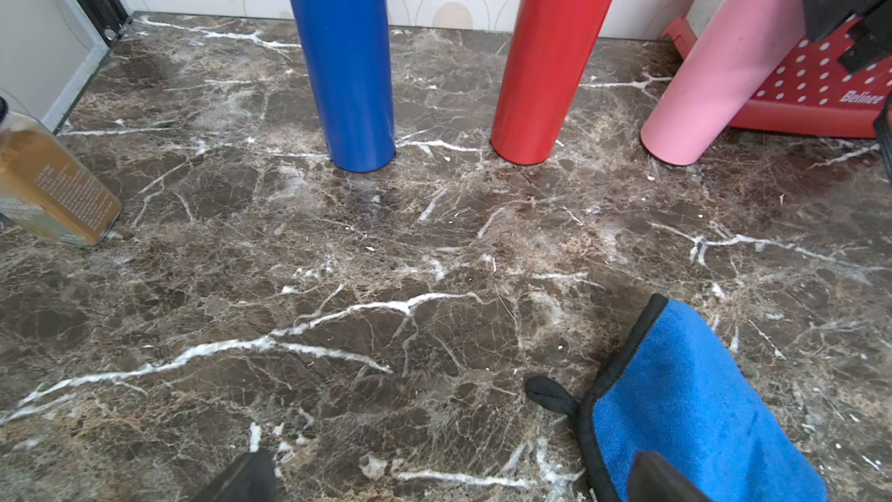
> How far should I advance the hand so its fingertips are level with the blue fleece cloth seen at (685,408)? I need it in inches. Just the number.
3.4
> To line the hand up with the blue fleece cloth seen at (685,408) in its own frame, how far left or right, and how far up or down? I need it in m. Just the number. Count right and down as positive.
0.133, 0.070
